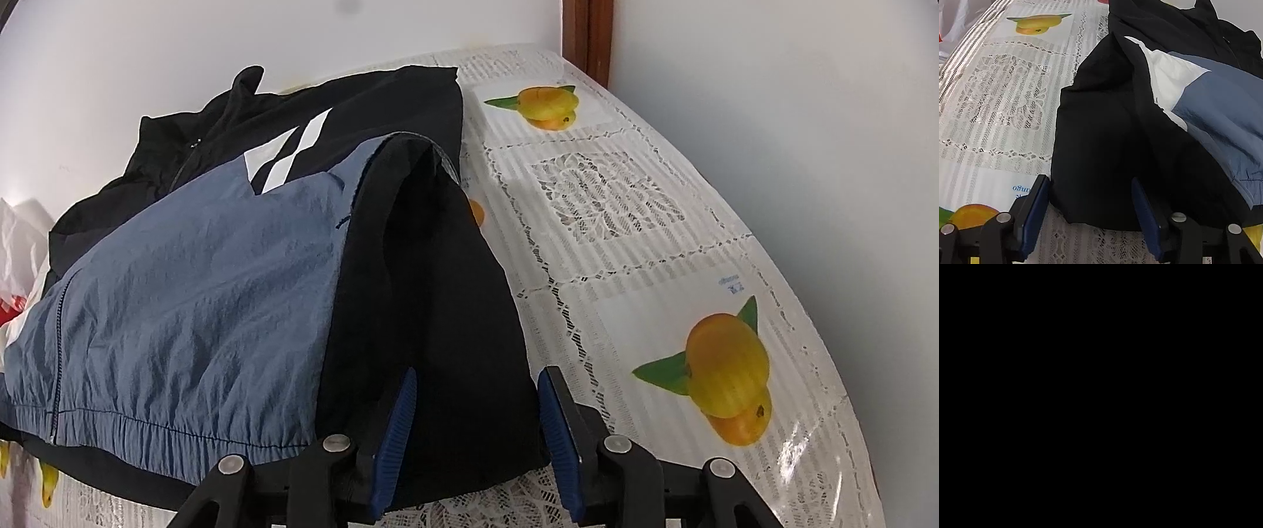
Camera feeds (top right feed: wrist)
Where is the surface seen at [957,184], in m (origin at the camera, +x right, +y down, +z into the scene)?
(-0.103, 0.038, 0.111)

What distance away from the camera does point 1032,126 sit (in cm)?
15.2

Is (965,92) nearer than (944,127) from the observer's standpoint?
No

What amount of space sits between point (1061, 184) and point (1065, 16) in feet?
0.754

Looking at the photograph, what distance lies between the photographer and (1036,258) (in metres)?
0.104

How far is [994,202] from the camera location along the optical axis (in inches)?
4.51

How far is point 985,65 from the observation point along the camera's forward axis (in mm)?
169

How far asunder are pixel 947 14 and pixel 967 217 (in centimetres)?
38.3

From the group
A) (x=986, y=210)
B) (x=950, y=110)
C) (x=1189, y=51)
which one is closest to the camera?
(x=986, y=210)

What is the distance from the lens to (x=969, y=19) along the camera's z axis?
0.292 metres

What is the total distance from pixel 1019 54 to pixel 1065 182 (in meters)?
0.146

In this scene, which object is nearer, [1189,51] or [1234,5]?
[1189,51]

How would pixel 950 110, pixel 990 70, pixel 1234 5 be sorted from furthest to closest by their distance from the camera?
pixel 1234 5 → pixel 990 70 → pixel 950 110

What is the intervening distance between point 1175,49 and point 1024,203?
0.234 meters

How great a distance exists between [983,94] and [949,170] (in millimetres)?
73

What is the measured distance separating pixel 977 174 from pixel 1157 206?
0.392ft

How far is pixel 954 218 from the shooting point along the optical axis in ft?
0.324

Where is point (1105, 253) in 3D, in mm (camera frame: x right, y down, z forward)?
(4, 81, 117)

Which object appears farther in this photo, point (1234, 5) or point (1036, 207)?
point (1234, 5)

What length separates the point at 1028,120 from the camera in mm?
153

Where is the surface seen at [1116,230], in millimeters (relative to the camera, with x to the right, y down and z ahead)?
(10, 64, 119)

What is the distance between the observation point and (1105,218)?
116 mm

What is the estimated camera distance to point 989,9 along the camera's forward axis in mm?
227
